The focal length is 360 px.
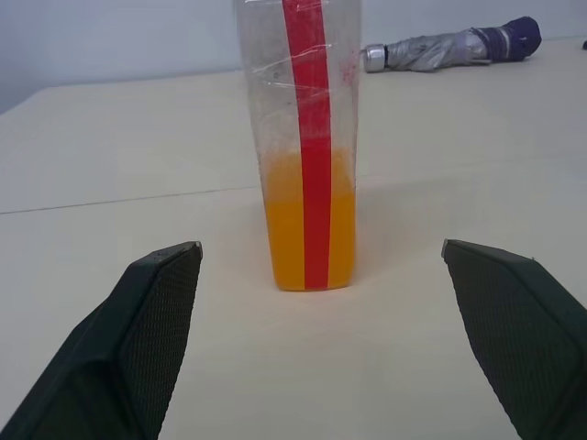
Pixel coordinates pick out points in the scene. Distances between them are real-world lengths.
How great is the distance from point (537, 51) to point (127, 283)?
0.695 metres

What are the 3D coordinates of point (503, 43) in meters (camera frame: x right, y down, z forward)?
(0.285, -0.245, 0.497)

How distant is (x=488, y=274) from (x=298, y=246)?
9.6cm

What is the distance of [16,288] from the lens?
0.208m

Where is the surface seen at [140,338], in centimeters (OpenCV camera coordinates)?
(-2.8, 2.1, 6.4)

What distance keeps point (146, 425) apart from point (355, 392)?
0.097 meters

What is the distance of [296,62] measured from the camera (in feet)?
0.399

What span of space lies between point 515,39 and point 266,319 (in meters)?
0.538

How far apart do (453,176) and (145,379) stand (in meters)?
0.260

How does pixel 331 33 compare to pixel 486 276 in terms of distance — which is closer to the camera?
pixel 486 276

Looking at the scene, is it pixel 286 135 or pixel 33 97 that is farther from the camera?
pixel 33 97

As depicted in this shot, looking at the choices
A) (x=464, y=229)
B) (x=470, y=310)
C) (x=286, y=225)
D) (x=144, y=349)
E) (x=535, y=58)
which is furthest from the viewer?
(x=535, y=58)

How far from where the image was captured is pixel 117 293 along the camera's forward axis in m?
0.069

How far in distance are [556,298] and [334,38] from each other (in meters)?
0.097

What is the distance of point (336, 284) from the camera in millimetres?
186

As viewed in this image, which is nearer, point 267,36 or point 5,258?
point 267,36

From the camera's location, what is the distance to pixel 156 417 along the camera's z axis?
2.76 inches

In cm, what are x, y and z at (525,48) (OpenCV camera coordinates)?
(31.8, -24.1, 50.0)

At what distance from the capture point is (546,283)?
6.8cm

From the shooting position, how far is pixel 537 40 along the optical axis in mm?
498

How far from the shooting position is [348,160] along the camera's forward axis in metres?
0.147

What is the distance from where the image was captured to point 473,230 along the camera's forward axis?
219 mm

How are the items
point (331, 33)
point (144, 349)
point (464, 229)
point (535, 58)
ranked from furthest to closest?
point (535, 58), point (464, 229), point (331, 33), point (144, 349)
